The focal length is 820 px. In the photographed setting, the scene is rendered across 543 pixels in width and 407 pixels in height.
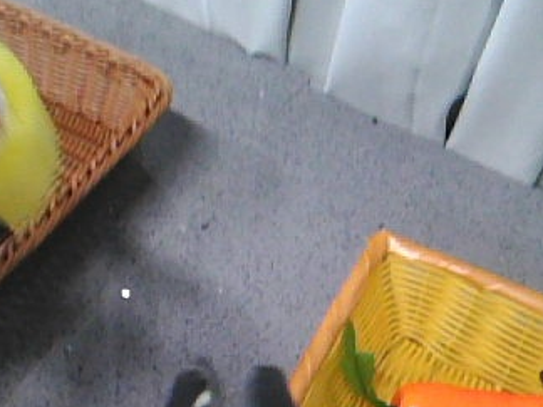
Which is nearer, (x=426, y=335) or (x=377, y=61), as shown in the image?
(x=426, y=335)

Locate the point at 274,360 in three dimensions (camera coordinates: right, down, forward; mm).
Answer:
(2, 105, 549)

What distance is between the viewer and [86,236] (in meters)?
0.600

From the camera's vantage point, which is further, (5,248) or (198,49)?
(198,49)

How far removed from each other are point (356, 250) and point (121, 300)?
17.8cm

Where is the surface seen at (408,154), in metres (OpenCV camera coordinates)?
(0.112, -0.040, 0.686)

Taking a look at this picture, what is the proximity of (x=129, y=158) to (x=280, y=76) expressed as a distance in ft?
0.547

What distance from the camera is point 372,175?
66.7 cm

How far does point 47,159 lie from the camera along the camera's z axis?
399 millimetres

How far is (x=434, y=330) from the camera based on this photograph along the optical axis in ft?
1.801

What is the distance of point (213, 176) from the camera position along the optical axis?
2.135 ft

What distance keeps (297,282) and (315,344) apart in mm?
114

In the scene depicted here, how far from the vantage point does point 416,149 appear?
690 millimetres

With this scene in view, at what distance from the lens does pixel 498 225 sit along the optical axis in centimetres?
64.5

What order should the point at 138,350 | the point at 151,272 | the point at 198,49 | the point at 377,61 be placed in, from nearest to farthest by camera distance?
the point at 138,350 → the point at 151,272 → the point at 377,61 → the point at 198,49

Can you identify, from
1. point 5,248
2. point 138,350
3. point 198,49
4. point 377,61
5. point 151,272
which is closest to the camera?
point 5,248

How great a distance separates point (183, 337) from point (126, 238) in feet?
0.308

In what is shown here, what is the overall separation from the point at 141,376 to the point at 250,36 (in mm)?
343

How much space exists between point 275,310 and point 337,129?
0.192 meters

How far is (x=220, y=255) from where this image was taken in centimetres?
60.2

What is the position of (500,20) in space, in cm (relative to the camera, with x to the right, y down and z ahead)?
(15.7, -12.6, 58.1)

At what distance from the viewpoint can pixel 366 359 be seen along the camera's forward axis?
0.514 meters

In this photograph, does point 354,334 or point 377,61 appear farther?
point 377,61
